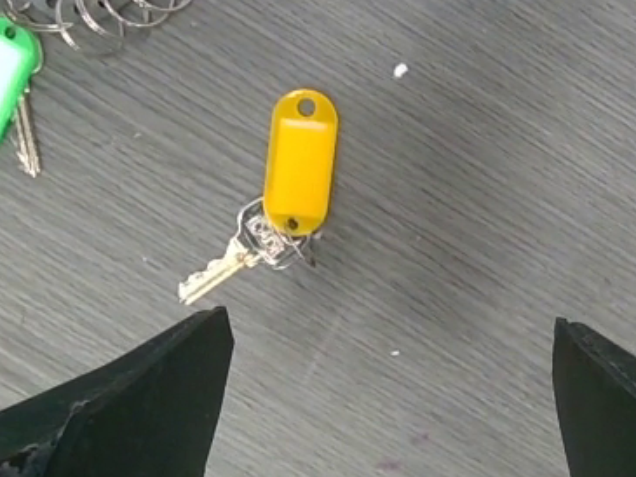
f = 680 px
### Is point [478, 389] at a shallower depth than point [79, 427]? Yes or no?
No

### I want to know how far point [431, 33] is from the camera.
~222 mm

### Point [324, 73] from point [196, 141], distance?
~49 mm

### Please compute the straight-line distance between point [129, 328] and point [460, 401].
~121 mm

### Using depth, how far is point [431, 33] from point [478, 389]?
~123 mm

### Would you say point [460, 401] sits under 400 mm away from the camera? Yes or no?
Yes

